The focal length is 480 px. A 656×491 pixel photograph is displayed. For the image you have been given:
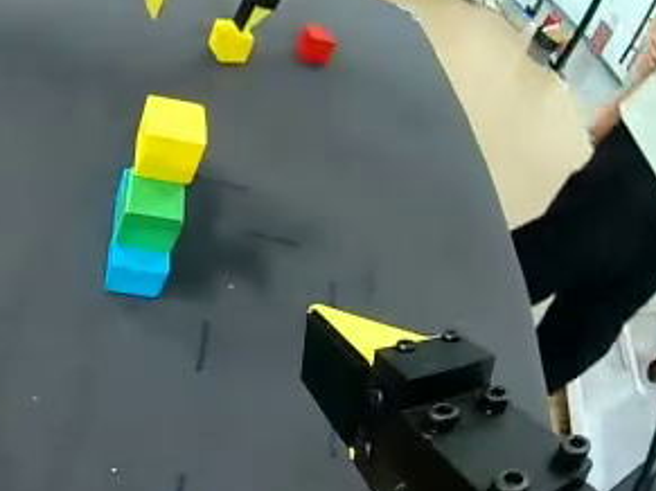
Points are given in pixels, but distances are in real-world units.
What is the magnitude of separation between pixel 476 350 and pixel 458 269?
312 mm

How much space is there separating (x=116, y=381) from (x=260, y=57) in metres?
0.346

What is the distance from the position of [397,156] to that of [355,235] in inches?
4.77

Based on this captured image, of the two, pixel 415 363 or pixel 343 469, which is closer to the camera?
pixel 415 363

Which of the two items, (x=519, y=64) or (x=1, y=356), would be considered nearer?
(x=1, y=356)

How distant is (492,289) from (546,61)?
148.09 inches

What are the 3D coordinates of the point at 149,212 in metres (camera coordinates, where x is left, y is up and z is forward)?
(0.085, 0.015, 0.216)

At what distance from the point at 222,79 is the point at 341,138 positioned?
0.392 ft

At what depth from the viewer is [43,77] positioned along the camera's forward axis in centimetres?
30.2

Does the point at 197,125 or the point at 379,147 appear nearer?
the point at 197,125

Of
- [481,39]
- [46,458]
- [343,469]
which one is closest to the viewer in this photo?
[46,458]

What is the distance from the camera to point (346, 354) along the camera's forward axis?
0.099 metres

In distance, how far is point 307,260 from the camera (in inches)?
12.77

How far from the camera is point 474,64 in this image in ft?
8.834

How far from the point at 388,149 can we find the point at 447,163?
0.243ft

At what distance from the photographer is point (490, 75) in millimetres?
2701

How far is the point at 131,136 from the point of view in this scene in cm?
31.2

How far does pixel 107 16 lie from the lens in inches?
14.99

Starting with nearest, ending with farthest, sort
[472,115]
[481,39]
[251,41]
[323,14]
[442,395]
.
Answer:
[442,395]
[251,41]
[323,14]
[472,115]
[481,39]

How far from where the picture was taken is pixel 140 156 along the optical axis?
0.215m

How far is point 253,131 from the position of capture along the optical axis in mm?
374

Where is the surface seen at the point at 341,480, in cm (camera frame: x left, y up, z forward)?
(-1.9, -13.3, 25.0)

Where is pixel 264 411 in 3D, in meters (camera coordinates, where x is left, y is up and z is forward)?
(0.028, -0.091, 0.252)
